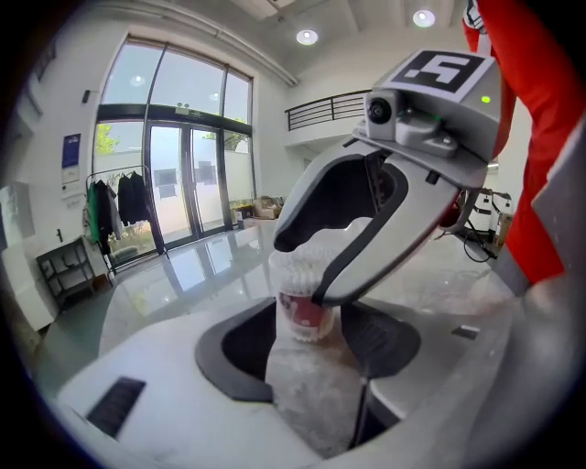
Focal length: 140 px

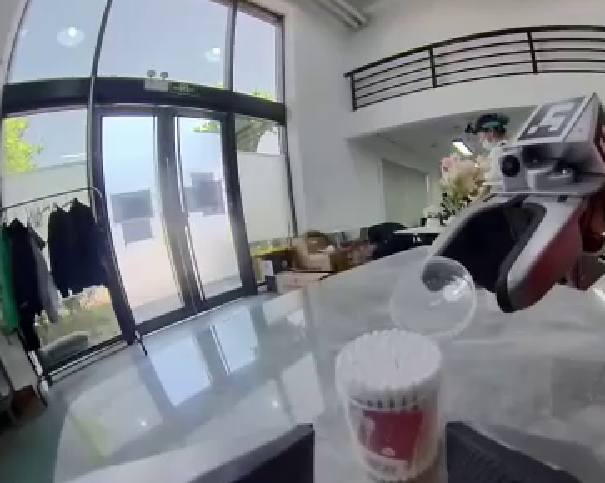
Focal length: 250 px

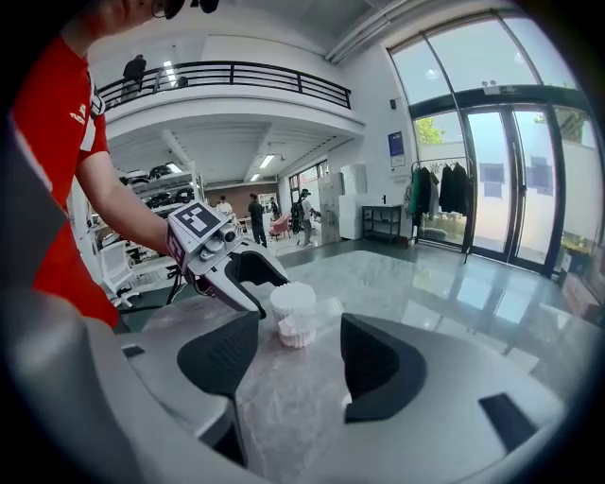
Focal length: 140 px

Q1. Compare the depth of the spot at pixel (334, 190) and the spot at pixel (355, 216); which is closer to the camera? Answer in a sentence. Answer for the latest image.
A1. Looking at the spot at pixel (334, 190) and the spot at pixel (355, 216), the camera sits closer to the spot at pixel (355, 216).

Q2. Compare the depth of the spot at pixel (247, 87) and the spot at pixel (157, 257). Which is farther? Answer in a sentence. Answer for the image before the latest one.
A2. Seen from the camera, of the spot at pixel (247, 87) and the spot at pixel (157, 257) the further one is the spot at pixel (247, 87).

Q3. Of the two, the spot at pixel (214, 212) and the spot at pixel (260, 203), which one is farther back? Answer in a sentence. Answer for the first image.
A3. Of the spot at pixel (214, 212) and the spot at pixel (260, 203), the more distant from the viewpoint is the spot at pixel (260, 203).

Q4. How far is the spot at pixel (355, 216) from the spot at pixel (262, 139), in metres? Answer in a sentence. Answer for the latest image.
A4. The direct distance between the spot at pixel (355, 216) and the spot at pixel (262, 139) works out to 2.46 m.

